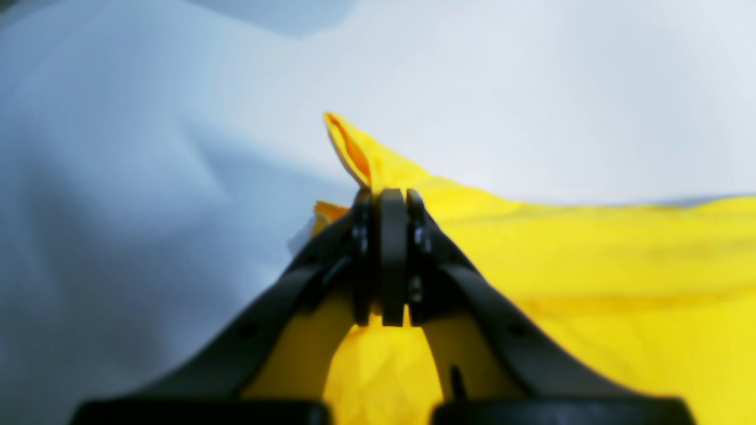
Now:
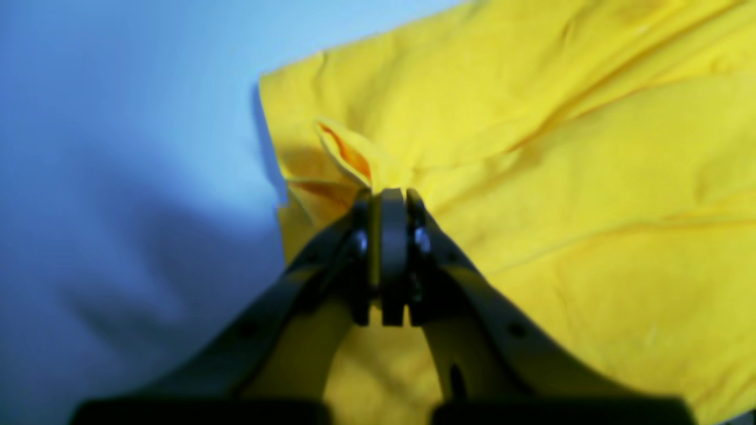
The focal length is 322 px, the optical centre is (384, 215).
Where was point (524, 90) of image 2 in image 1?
hidden
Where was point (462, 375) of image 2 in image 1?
on the gripper
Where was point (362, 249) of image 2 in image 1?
on the gripper
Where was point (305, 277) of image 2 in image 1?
on the gripper
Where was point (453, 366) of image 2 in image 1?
on the gripper
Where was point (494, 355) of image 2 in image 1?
on the gripper
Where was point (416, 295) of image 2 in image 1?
on the gripper
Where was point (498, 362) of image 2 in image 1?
on the gripper
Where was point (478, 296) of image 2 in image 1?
on the gripper
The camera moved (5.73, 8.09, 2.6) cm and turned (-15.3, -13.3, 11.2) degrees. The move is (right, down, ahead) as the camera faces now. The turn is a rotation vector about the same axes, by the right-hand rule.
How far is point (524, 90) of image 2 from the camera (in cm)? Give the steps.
Match in image 1: hidden, so can't triangulate
Depth ≈ 15.7 cm
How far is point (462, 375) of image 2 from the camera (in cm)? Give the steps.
Match in image 1: it moves with the camera, so can't triangulate
Depth ≈ 7.4 cm
